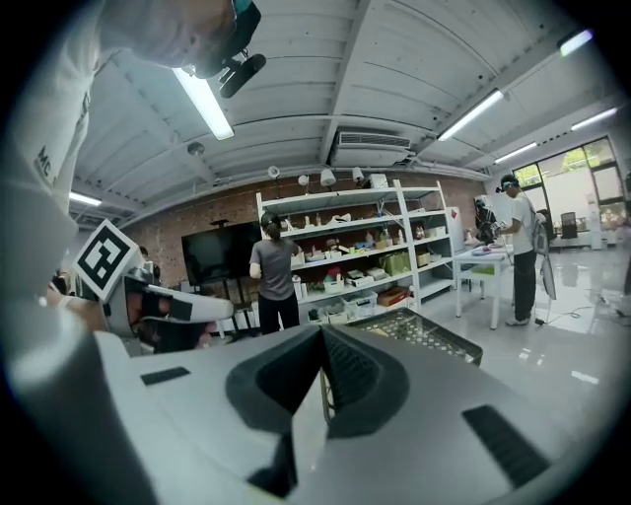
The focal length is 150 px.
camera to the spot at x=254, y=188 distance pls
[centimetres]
232.9
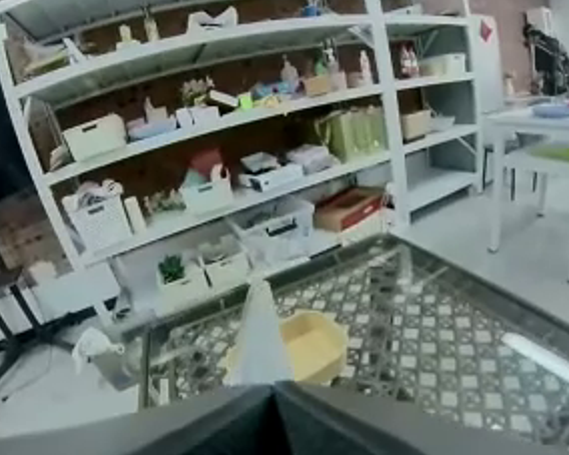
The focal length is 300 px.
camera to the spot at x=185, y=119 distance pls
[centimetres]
140.9
